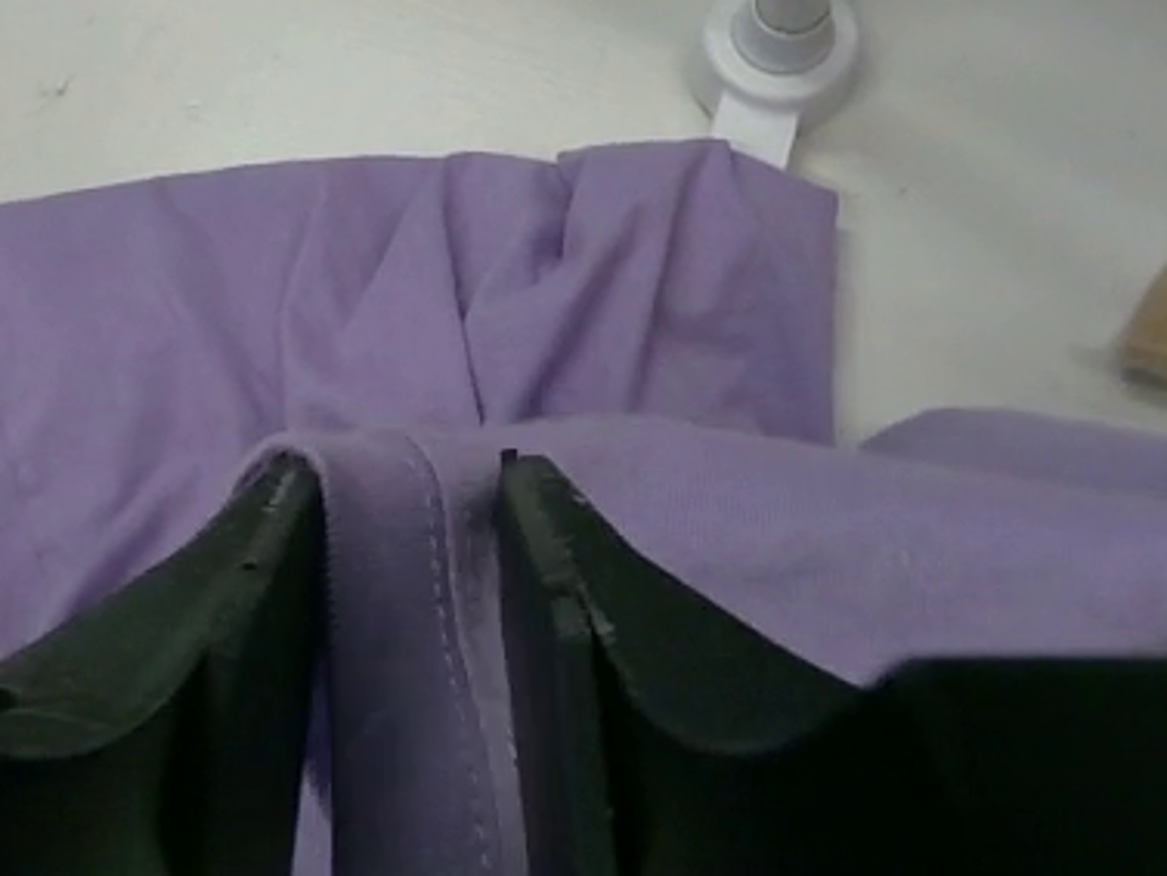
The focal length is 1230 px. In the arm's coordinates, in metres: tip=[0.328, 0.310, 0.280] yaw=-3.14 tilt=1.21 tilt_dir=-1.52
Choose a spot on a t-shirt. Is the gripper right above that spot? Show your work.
T-shirt: at (419, 623)
Going straight down, the gripper lands at: (533, 656)
Gap right in the image ≈ 0.003 m
Gap up in the image ≈ -0.018 m (measured in the arm's xy plane; from this camera angle, the point appears above the landing spot)
Image right, in the arm's axes = (cos(yaw), sin(yaw)) = (cos(-3.14), sin(-3.14)) = (-1.000, -0.002)
Image up, in the arm's axes = (-sin(yaw), cos(yaw)) = (0.002, -1.000)
Move = gap right × image right + gap up × image up = 0.003 × (-1.000, -0.002) + (-0.018) × (0.002, -1.000) = (-0.003, 0.018) m
New position = tip + move = (0.328, 0.310) + (-0.003, 0.018) = (0.325, 0.328) m
Length of the move = √((-0.003)² + 0.018²) = 0.018 m
Lined up (within 0.02 m)? 0.018 < 0.02, so yes
